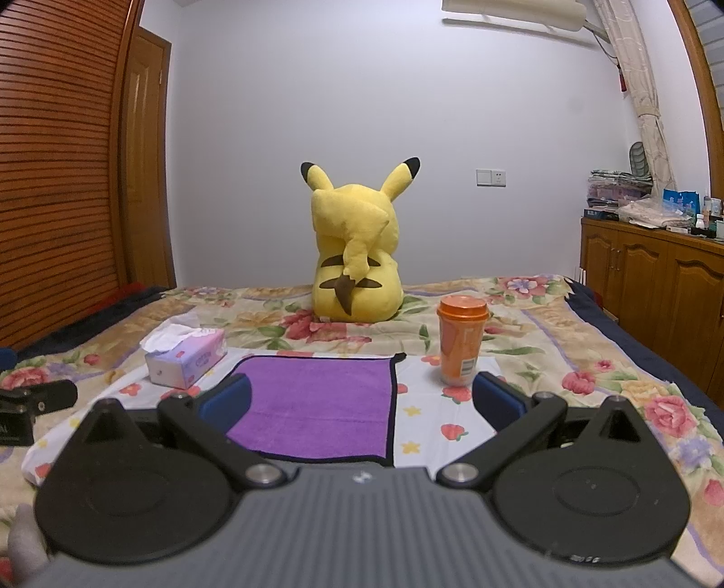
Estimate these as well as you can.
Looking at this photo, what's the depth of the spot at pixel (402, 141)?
The camera is 166.2 centimetres from the spot at pixel (402, 141).
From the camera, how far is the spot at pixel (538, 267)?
Maybe 177.1 centimetres.
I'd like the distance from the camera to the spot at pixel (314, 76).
It's 158.0 centimetres away.
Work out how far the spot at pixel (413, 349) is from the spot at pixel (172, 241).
About 189.7 centimetres apart.
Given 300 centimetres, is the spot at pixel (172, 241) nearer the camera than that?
yes
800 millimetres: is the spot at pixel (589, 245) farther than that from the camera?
yes
